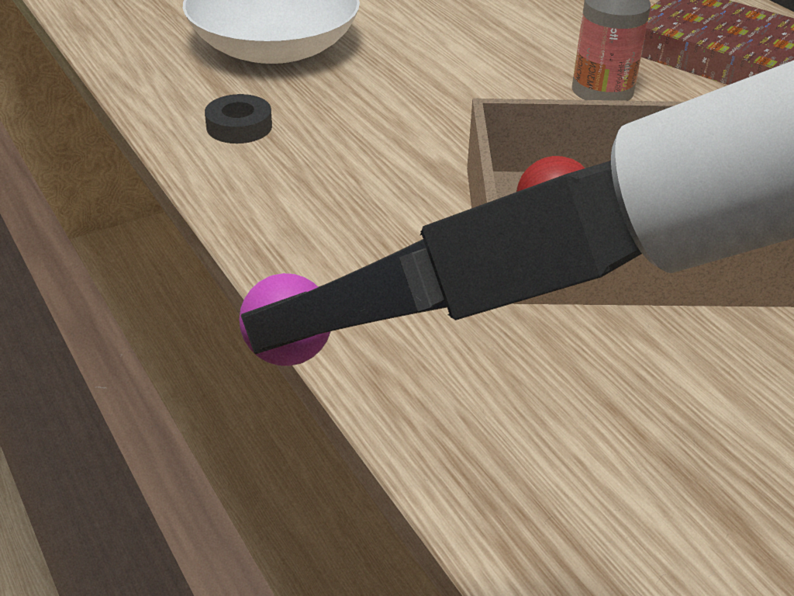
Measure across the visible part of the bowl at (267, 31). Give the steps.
Real size ≈ 15.9 cm
Opposite edges: (196, 31), (346, 31)
Apparent size = 346 − 196 = 150 px
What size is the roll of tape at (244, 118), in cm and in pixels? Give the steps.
Real size ≈ 6.4 cm
Opposite edges: (205, 118), (271, 118)
Apparent size = 271 − 205 = 66 px
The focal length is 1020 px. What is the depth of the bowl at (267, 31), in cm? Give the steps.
Depth = focal length × real size / apparent size = 1020 × 15.9 / 150 = 108.1 cm
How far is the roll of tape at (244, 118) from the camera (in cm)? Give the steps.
Depth = focal length × real size / apparent size = 1020 × 6.4 / 66 = 98.9 cm
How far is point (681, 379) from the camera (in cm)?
75.0
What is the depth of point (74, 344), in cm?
37.2
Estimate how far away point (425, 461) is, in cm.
68.3
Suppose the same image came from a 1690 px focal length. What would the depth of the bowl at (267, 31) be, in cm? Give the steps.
Depth = focal length × real size / apparent size = 1690 × 15.9 / 150 = 179.1 cm
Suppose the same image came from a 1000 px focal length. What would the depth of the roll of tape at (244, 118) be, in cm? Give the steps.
Depth = focal length × real size / apparent size = 1000 × 6.4 / 66 = 97.0 cm
